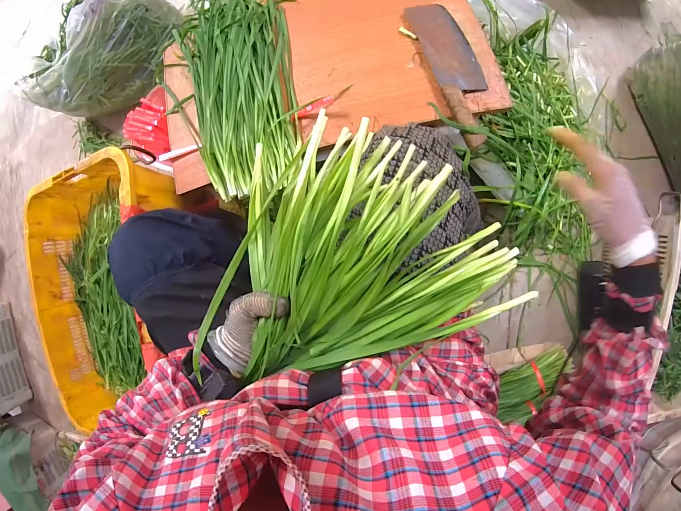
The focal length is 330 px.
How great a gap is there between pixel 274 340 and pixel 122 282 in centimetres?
28.1

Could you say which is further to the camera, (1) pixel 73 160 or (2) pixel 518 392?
(1) pixel 73 160

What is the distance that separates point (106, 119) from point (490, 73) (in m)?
1.209

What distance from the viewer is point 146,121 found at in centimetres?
70.6

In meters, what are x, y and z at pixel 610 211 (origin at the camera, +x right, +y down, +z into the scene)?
(0.242, -0.038, 0.222)

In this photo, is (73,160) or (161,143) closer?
(161,143)

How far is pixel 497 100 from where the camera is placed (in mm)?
458

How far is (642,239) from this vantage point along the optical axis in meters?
0.203

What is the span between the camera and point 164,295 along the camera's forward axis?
0.416 meters

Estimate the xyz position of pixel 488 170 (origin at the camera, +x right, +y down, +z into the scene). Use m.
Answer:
(0.272, -0.155, 0.549)

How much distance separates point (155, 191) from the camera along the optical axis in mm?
619

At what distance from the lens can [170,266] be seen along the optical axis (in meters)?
0.427

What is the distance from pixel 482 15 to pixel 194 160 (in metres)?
0.669

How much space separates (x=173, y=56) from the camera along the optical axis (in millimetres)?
528

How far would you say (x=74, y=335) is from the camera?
0.722 meters

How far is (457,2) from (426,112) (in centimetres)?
24.9

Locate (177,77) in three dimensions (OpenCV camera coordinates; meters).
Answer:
(-0.329, -0.357, 0.538)

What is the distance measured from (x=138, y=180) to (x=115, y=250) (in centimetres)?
22.3

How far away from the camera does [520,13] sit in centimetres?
52.2

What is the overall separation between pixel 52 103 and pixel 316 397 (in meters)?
1.121
